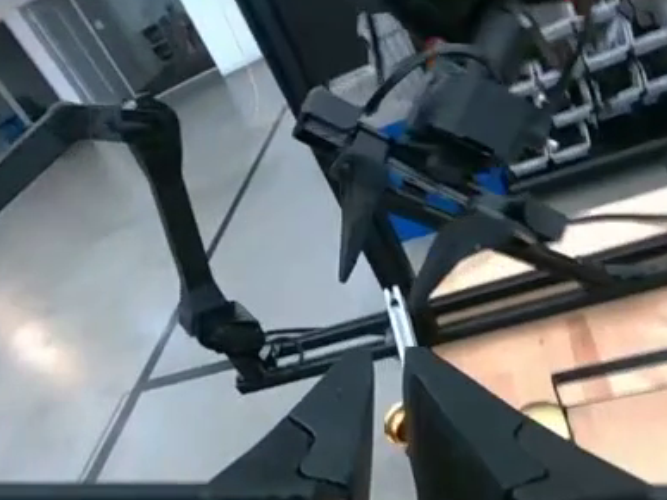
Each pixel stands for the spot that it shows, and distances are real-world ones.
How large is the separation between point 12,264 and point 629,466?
5.292 meters

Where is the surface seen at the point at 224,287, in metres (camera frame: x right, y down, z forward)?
(-0.574, 0.198, 2.937)

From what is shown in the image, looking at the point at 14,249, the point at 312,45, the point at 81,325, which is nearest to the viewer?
the point at 312,45

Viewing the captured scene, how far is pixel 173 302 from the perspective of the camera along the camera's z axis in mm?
3024

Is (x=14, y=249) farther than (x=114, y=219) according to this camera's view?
Yes

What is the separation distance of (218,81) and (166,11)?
2.641ft

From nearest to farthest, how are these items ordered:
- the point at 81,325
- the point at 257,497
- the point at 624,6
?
1. the point at 257,497
2. the point at 624,6
3. the point at 81,325

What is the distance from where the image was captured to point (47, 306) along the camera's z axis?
3.759 m

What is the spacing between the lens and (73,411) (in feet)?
8.384

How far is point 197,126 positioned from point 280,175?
1.859m

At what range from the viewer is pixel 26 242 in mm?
5081

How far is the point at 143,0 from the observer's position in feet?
17.019

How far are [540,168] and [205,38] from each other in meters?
3.912

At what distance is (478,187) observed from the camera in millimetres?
362

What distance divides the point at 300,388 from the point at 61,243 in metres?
3.492

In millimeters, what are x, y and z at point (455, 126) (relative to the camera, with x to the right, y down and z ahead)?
(69, -69, 315)

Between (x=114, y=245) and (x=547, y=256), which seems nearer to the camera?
(x=547, y=256)

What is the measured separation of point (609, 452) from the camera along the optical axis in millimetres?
347

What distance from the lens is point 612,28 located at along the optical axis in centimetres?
202.9

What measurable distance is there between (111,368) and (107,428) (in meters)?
0.477

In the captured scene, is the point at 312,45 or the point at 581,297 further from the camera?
the point at 581,297

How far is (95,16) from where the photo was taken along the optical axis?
5208 mm

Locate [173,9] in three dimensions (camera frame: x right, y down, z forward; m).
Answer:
(-1.489, -2.229, 5.233)
